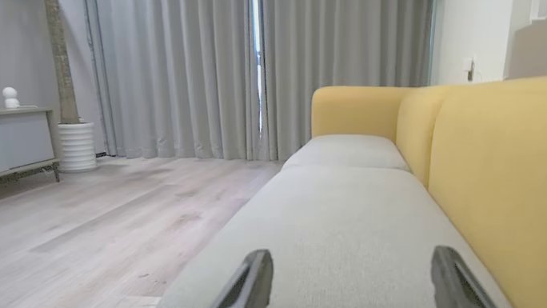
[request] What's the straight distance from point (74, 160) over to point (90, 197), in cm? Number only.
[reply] 80.6
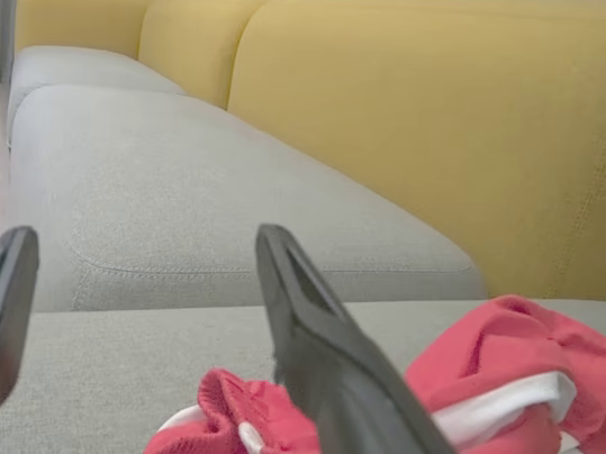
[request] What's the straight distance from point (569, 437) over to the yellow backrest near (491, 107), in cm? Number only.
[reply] 60.0
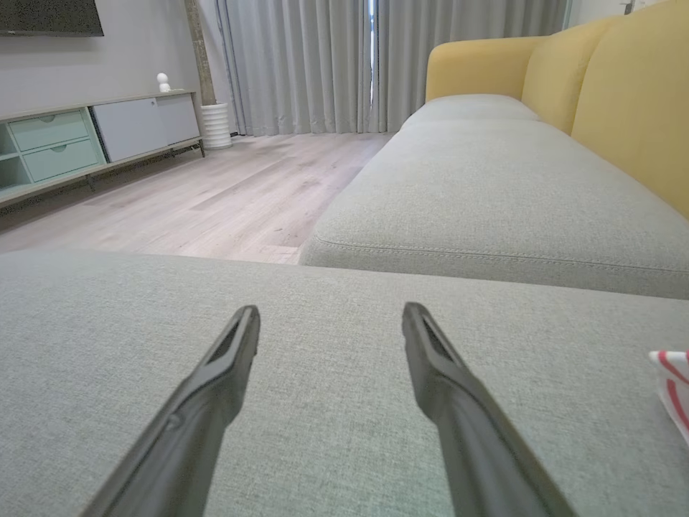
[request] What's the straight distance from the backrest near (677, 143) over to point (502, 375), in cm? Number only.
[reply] 70.0
